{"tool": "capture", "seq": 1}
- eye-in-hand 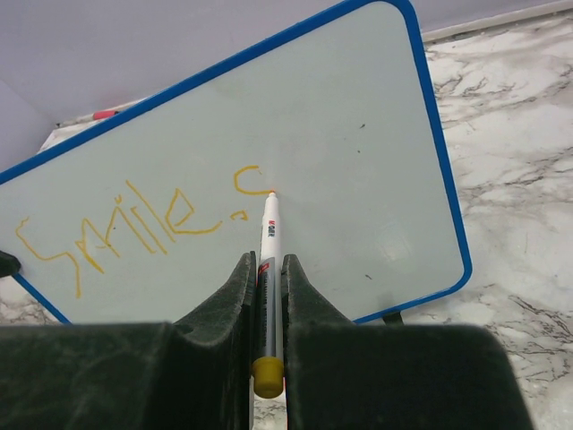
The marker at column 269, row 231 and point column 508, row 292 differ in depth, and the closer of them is the marker at column 269, row 231.
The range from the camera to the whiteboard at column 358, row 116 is 7 inches.
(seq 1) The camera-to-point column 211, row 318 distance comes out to 3 inches.
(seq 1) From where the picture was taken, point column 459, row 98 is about 15 inches away.
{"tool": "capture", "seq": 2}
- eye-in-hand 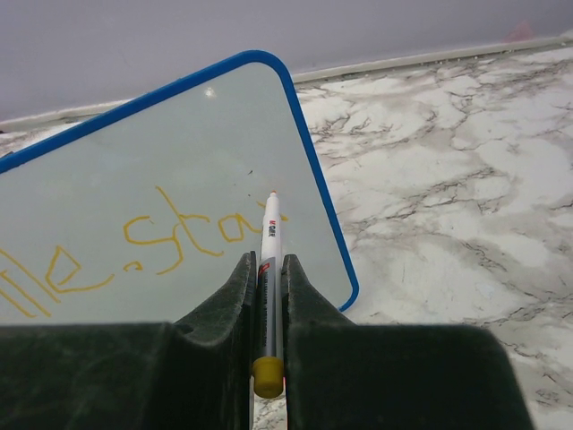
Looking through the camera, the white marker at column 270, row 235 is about 7 inches away.
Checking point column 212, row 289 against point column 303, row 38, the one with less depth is point column 212, row 289.
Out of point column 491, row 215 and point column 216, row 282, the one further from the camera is point column 491, row 215.
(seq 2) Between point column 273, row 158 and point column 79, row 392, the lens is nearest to point column 79, row 392.
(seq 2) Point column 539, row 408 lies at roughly 10 inches from the camera.
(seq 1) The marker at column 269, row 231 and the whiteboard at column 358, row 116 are 3 inches apart.
